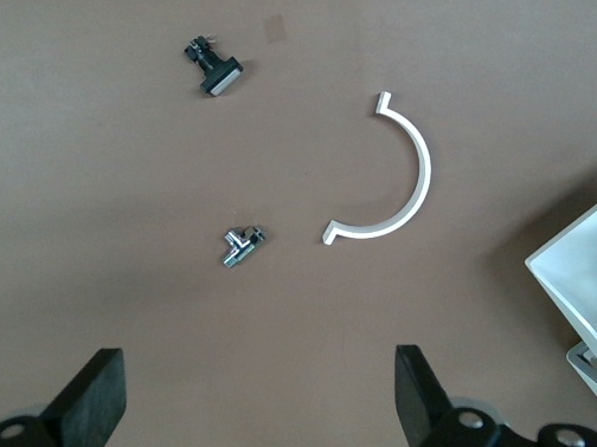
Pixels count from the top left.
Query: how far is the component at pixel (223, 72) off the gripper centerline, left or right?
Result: 0.066 metres to the left
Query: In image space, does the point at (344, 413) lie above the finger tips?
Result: no
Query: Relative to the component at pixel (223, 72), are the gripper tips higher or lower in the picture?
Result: lower
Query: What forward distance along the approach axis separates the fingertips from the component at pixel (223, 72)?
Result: 0.361 metres
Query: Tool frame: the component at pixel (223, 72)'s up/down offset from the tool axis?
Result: 0.155 metres up
